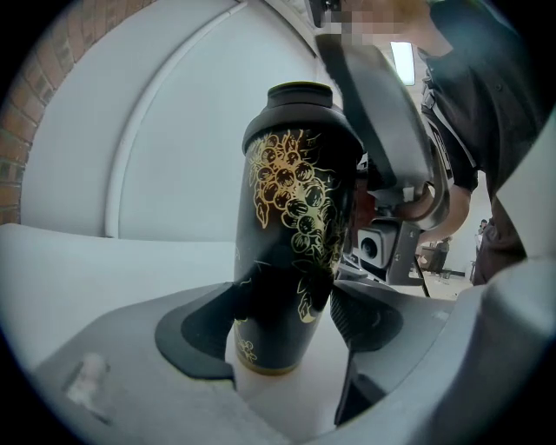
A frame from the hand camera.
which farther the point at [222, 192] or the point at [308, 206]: The point at [222, 192].
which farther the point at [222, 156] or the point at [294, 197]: The point at [222, 156].
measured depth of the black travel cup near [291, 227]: 2.8 inches.
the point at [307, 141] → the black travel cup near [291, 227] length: 2.0 inches.
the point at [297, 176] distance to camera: 2.7 inches.
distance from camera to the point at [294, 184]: 2.8 inches.
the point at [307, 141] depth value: 2.6 inches.
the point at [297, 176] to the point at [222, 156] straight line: 20.1 inches.
